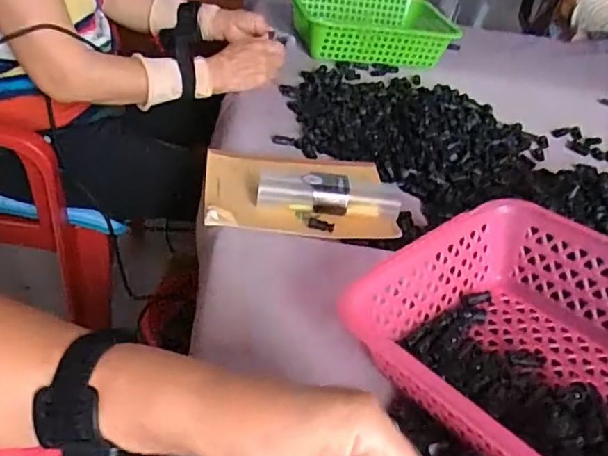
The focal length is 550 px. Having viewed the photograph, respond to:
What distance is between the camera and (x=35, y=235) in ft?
2.619

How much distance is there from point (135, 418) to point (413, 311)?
258 millimetres

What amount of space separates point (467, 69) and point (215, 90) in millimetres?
569

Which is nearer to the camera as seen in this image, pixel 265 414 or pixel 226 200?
pixel 265 414

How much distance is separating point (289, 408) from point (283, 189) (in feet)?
1.136

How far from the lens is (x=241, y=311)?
49.1 centimetres

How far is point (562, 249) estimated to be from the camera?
0.476 m

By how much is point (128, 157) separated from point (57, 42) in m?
0.208

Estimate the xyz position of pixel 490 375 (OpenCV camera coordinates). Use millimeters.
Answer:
(142, 112, 429)

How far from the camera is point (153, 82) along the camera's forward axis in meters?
0.740

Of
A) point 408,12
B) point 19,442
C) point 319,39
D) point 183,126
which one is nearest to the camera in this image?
point 19,442

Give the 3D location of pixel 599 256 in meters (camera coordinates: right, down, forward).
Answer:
(0.237, 0.023, 0.454)

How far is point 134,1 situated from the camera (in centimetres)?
93.8

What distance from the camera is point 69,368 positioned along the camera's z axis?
291 mm

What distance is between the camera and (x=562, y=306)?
48.7 cm

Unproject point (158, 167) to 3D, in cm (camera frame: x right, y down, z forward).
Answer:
(-22.3, -9.2, 84.0)

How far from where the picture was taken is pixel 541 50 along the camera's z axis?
4.262ft

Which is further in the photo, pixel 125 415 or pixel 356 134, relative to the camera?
pixel 356 134

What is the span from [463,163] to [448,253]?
0.291m

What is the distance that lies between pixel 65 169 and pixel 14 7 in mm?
226

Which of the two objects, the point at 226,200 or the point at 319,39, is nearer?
the point at 226,200

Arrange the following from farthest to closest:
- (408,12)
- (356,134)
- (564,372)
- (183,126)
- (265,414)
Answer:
(408,12) → (183,126) → (356,134) → (564,372) → (265,414)

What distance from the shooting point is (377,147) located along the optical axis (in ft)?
2.429
